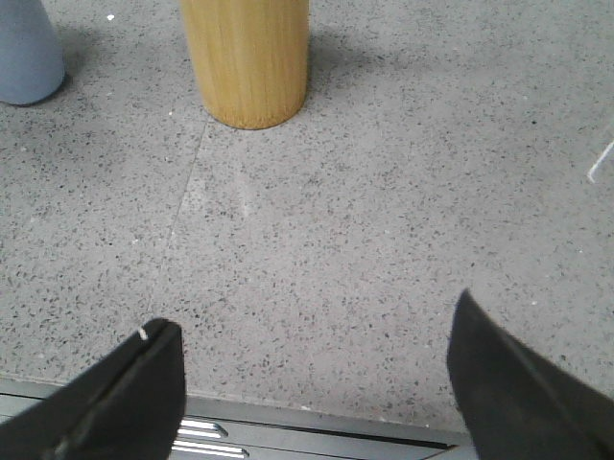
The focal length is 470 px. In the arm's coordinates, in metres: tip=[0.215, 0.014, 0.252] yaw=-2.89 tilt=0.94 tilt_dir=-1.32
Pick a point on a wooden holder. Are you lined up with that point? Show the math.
Wooden holder: pixel (246, 43)
Where the gripper would land if lowered straight down: (320, 442)
Error right in the picture ≈ -0.036 m
Error up in the picture ≈ 0.202 m
Picture right, in the arm's axes = (cos(yaw), sin(yaw)) = (cos(-2.89), sin(-2.89)) = (-0.969, -0.249)
Picture up, in the arm's axes = (-sin(yaw), cos(yaw)) = (0.249, -0.969)
Move = error right × picture right + error up × picture up = -0.036 × (-0.969, -0.249) + 0.202 × (0.249, -0.969) = (0.085, -0.187) m
Goal = tip + move = (0.215, 0.014) + (0.085, -0.187) = (0.300, -0.173) m
Distance to move = √(0.085² + (-0.187)²) = 0.205 m
Lined up (within 0.02 m)? 0.205 ≥ 0.02, so no
